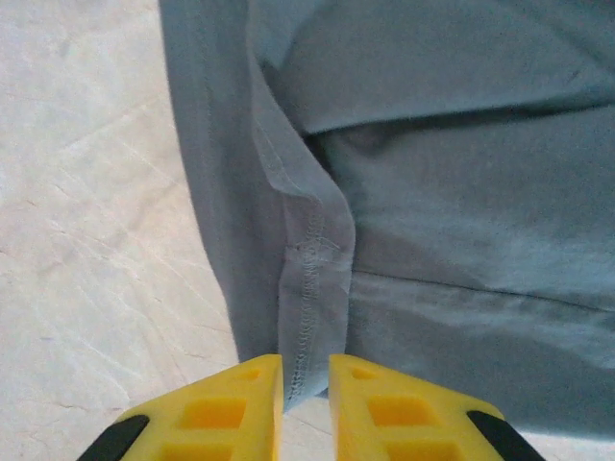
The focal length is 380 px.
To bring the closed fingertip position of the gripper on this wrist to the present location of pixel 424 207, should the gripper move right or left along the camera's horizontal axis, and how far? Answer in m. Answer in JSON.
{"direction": "right", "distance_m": 0.044}

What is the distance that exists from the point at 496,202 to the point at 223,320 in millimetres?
133

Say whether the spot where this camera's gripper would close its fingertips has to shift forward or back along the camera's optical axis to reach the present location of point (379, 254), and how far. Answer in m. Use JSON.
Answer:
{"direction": "forward", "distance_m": 0.063}

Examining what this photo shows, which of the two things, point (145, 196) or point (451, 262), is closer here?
point (451, 262)

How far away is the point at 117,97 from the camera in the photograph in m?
0.192

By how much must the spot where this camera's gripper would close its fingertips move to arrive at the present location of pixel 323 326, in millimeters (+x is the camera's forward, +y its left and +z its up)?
(65, -8, -4)

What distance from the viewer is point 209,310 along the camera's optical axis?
18.9 centimetres

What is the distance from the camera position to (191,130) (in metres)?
0.181

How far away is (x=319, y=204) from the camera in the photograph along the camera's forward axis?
0.148 m

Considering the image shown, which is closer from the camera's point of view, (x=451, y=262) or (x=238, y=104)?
(x=451, y=262)

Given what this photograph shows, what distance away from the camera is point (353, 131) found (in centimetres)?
14.4

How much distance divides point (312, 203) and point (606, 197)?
98 millimetres

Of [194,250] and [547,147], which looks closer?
[547,147]

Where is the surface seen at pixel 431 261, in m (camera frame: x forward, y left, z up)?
(0.150, -0.052, -0.012)

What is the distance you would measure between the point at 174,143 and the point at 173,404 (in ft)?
0.478

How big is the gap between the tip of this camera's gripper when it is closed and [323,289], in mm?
68

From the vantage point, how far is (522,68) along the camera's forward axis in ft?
0.391

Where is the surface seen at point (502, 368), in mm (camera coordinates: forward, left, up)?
(148, -79, -54)

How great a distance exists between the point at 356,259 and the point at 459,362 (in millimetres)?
59

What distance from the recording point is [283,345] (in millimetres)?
158

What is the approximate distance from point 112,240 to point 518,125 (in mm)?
195

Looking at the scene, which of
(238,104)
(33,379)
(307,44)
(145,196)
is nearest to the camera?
(307,44)

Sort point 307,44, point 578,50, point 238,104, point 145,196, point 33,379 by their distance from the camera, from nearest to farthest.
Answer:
point 578,50 < point 307,44 < point 238,104 < point 145,196 < point 33,379

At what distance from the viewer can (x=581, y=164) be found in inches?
4.70

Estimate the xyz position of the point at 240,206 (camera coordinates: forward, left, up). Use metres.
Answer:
(0.174, 0.028, 0.011)

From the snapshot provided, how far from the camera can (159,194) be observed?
0.626 ft

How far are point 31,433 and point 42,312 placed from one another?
82mm
